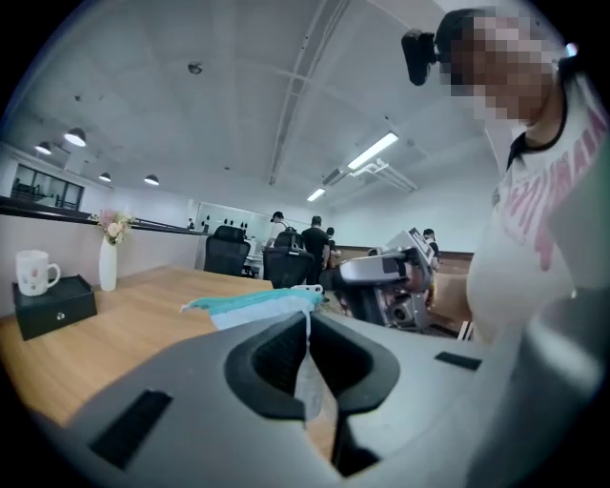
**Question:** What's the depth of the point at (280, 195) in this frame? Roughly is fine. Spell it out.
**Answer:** five hundred thirty-six centimetres

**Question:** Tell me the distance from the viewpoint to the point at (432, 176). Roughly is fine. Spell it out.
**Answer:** two hundred twenty-two centimetres

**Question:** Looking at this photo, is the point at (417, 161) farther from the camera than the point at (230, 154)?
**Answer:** no

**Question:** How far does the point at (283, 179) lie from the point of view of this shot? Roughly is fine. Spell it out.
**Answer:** four hundred ninety-nine centimetres

